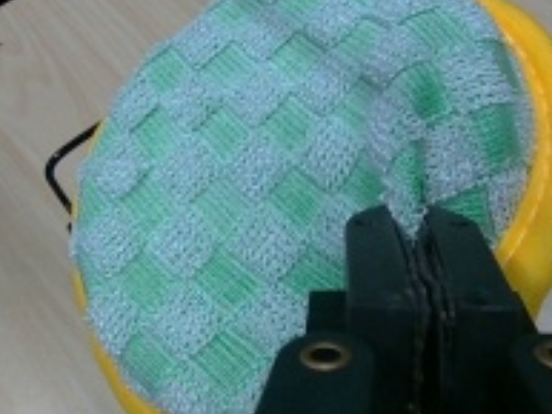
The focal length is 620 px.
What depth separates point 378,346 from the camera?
0.076 meters

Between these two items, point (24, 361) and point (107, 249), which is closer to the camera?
point (107, 249)

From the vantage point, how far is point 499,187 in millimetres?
114

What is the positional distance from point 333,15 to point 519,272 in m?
0.068

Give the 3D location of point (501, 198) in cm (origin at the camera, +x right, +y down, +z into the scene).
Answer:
(4.3, -0.2, 11.4)

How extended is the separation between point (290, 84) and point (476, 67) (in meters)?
0.038

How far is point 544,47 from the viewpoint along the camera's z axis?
0.143 m

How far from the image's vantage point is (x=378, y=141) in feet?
0.371

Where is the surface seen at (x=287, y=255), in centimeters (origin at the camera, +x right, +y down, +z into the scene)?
(0.2, 0.9, 11.2)

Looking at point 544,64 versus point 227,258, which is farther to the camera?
point 544,64

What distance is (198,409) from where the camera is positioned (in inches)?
4.31

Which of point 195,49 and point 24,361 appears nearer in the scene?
point 195,49

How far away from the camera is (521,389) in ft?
0.210

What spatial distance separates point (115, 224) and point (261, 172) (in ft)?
0.116

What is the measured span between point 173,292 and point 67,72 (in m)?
0.284

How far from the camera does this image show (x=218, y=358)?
11.1 cm

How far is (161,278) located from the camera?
12.3 cm

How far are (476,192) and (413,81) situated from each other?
0.080 ft

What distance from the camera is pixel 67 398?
0.862ft

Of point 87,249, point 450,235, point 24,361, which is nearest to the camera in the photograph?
point 450,235

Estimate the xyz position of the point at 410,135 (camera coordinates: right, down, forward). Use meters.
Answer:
(0.025, -0.013, 0.112)

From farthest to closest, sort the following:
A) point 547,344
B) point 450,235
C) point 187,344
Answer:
point 187,344, point 450,235, point 547,344
